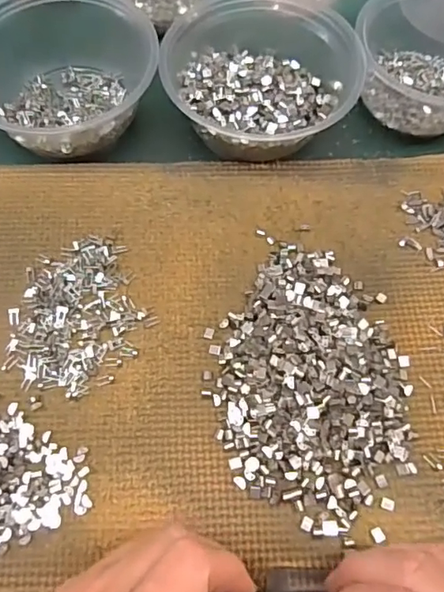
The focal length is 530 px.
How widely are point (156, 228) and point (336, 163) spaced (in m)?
0.140

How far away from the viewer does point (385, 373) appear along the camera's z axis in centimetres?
31.4

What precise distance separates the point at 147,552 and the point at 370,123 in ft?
1.084

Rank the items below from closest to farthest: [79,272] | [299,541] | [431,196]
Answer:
1. [299,541]
2. [79,272]
3. [431,196]

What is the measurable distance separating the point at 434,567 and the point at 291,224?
21.0cm

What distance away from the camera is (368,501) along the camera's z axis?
29.4 centimetres

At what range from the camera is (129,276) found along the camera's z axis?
33.6 cm

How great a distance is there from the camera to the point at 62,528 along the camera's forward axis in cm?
27.8

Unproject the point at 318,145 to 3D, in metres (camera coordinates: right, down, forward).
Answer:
(0.072, -0.113, 0.394)

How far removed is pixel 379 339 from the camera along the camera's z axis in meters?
0.323

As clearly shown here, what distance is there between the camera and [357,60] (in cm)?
34.8

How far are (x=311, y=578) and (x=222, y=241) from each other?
0.197m

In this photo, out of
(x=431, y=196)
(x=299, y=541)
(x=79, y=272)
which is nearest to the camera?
(x=299, y=541)

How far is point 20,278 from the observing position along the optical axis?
33.0 cm

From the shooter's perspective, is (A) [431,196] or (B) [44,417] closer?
(B) [44,417]

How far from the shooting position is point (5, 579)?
10.57 inches

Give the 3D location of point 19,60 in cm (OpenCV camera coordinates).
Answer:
(-15.4, -17.9, 37.9)

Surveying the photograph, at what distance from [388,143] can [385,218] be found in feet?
0.243

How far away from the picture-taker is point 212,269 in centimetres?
34.2

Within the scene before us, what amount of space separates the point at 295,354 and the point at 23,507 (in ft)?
0.549

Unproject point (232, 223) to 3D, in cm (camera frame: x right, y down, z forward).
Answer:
(0.7, -5.0, 35.8)

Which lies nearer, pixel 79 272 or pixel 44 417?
pixel 44 417

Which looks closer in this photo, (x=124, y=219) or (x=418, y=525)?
(x=418, y=525)
